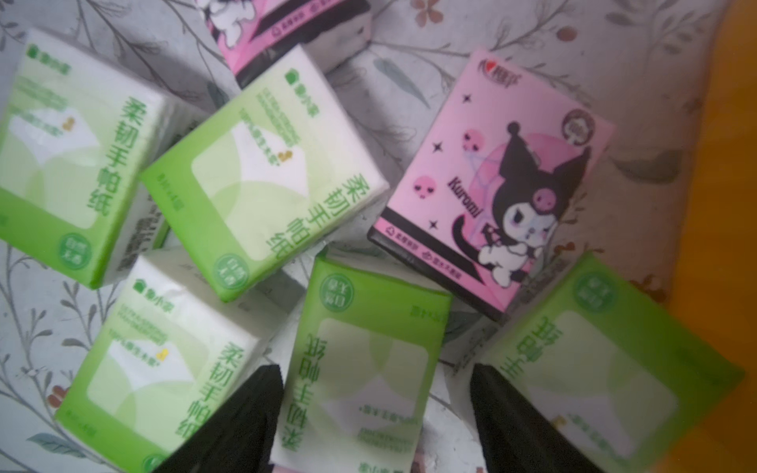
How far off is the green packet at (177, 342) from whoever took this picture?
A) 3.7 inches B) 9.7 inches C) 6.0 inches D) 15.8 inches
A

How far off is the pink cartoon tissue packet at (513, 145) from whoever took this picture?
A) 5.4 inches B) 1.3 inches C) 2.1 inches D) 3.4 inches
D

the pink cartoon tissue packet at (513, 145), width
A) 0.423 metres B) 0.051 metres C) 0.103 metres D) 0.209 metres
B

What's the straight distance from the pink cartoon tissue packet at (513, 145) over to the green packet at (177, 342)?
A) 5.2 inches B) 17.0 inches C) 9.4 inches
A

